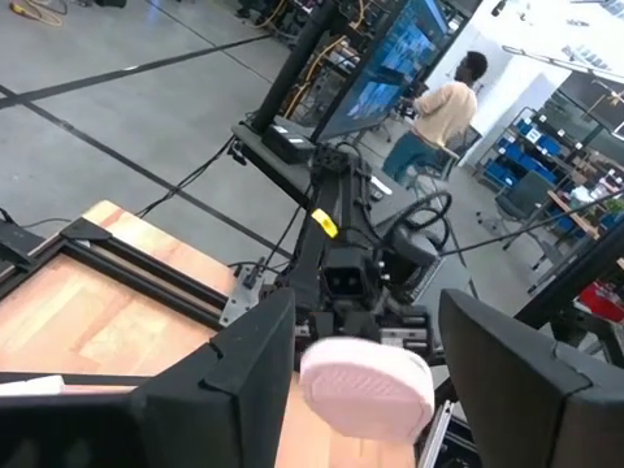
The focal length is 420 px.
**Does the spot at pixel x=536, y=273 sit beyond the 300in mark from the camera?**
Nope.

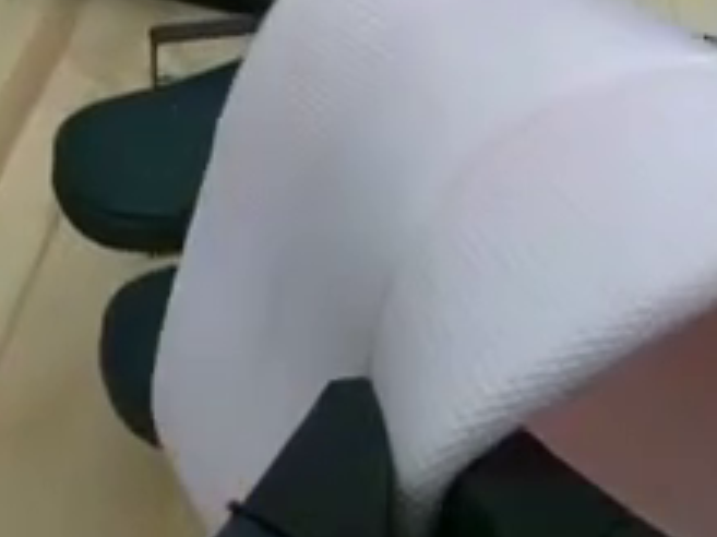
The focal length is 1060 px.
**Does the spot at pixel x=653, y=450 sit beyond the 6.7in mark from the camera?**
Nope.

